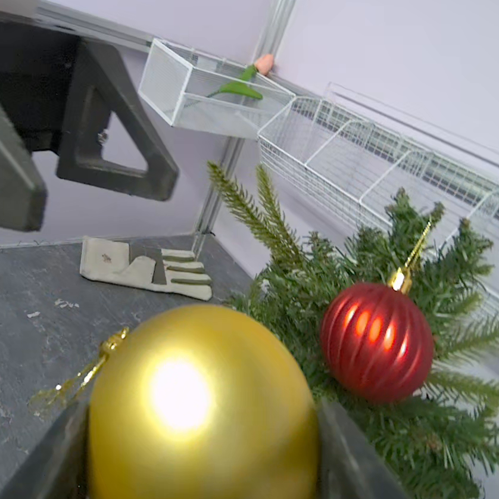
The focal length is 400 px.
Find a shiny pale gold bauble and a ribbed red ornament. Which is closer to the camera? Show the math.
Shiny pale gold bauble: at (203, 455), depth: about 7.6 cm
Ribbed red ornament: at (378, 343), depth: about 20.2 cm
Comparison: 7.6 < 20.2
Closer to the camera: shiny pale gold bauble
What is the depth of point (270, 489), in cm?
7.6
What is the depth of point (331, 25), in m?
0.772
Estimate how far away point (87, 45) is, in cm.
16.7
